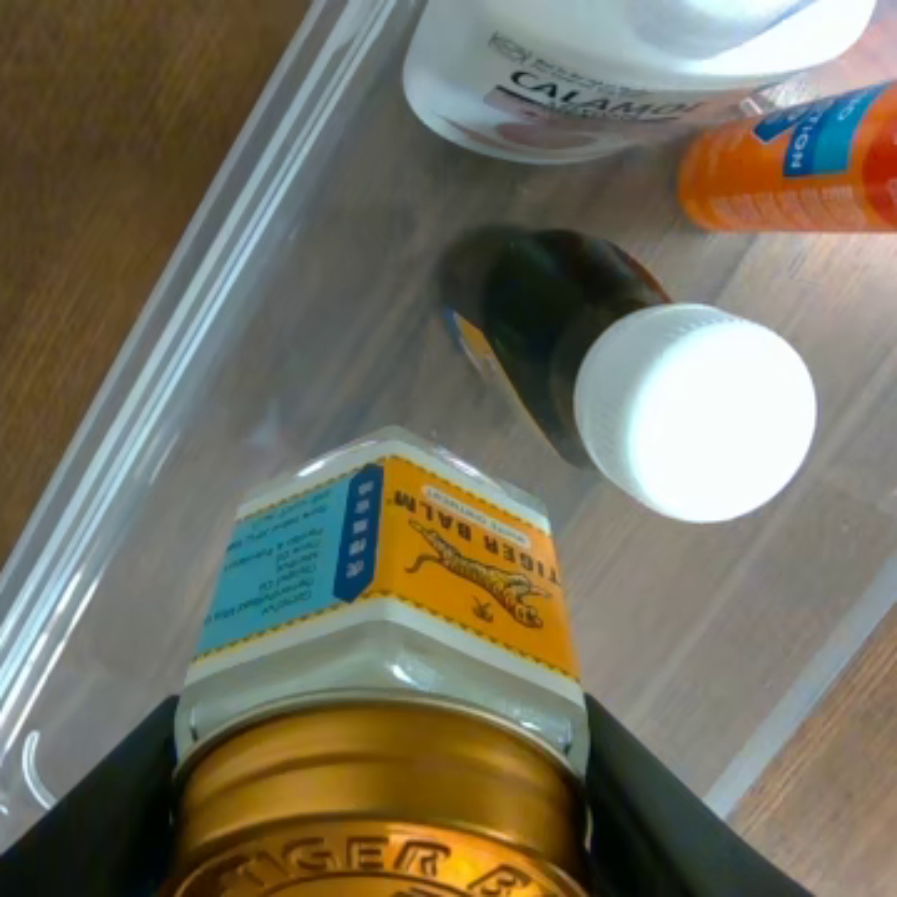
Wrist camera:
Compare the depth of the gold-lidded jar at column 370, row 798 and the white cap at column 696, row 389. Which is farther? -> The white cap.
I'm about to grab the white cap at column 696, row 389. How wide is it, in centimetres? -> 3.4 cm.
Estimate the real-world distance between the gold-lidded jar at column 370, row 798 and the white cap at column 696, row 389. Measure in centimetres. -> 7.2 cm.
